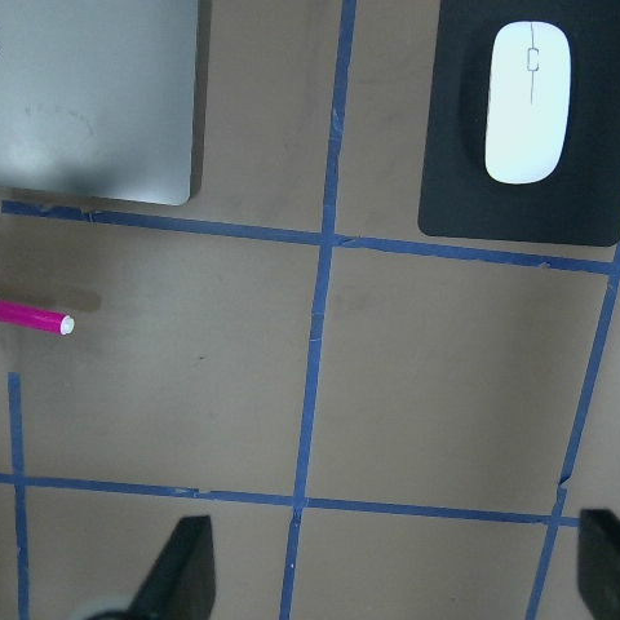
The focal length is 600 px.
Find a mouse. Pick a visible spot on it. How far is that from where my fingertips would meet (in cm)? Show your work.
Where the fingertips would meet: at (391, 526), depth ≈ 16.0 cm
Mouse: at (530, 84), depth ≈ 42.6 cm
Ahead = object depth − fingertip depth = 42.6 − 16.0 = 26.6 cm
Right of the fingertips ≈ 11.8 cm
Down from the fingertips ≈ -21.8 cm
Distance = √(ahead² + right² + down²) = √(26.6² + 11.8² + (-21.8)²) = 36.4 cm
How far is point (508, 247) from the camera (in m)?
0.484
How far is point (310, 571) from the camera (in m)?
0.567
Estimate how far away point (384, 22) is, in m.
0.433
